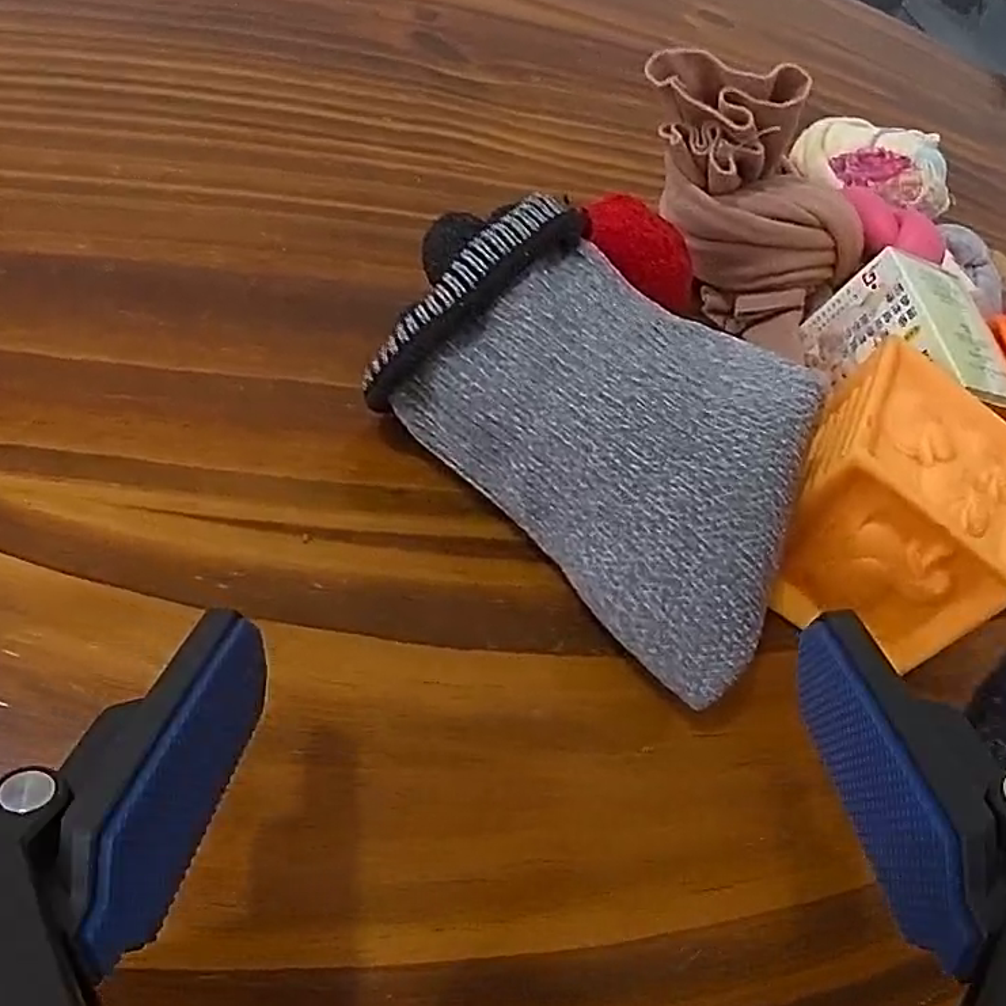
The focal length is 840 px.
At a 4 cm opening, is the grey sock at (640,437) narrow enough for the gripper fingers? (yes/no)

No

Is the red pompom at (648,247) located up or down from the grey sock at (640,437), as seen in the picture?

up

